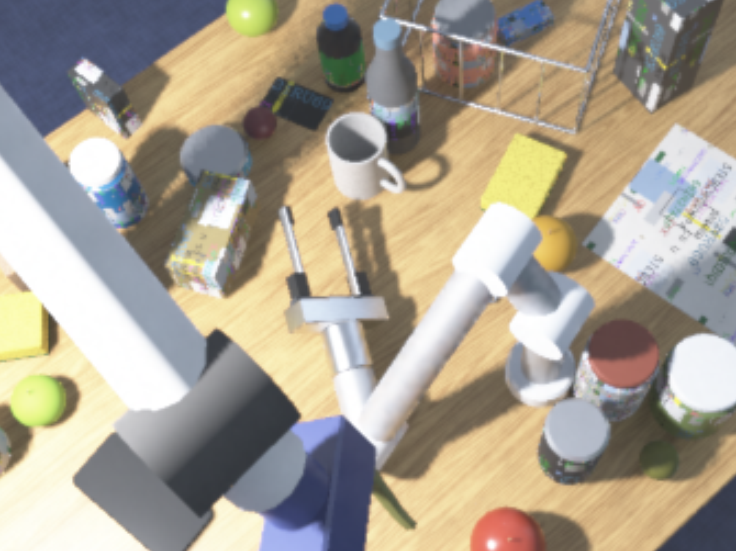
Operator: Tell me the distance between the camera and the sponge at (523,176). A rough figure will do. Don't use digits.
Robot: One hundred thirty-three centimetres.
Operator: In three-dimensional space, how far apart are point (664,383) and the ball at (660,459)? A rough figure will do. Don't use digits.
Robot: Nine centimetres.
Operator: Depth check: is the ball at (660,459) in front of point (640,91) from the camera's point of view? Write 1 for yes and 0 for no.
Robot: 1
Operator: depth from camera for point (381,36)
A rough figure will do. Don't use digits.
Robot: One hundred eighteen centimetres.
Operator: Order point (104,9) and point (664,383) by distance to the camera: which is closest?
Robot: Point (664,383).
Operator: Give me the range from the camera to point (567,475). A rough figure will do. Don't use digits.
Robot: One hundred seventeen centimetres.
